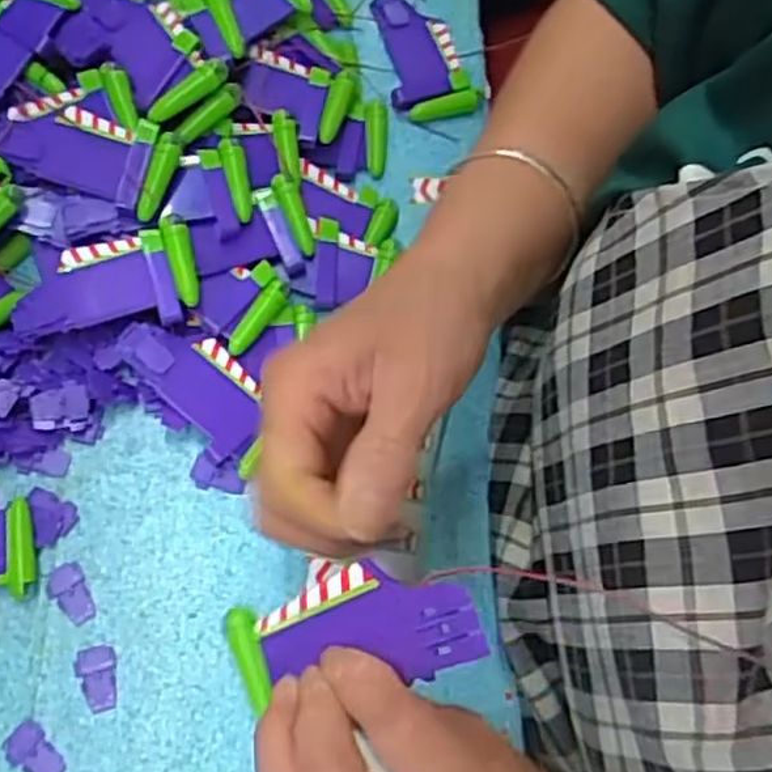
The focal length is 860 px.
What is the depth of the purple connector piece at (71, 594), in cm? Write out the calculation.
Endpoints: (56, 567), (83, 624)
Real size ≈ 2.8 cm
Size in the image = sqrt((83 - 56)^2 + (624 - 567)^2) = 63 px
Depth = focal length * real size / size in the image = 860 * 2.8 / 63 = 38.2 cm
